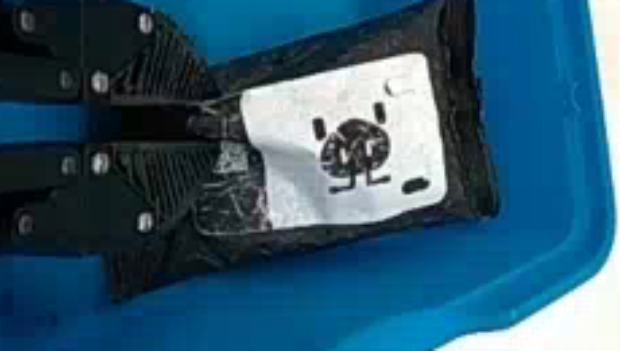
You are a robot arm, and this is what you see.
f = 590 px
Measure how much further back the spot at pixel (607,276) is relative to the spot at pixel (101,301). 13.3 cm
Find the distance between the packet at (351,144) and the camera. 20.5 cm
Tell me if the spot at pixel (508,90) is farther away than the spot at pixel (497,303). yes
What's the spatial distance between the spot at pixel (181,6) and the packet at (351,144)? 8.3 cm
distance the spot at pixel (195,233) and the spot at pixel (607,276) 26.3 cm
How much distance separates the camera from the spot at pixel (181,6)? 22.2 cm
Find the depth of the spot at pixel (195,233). 21.7 cm
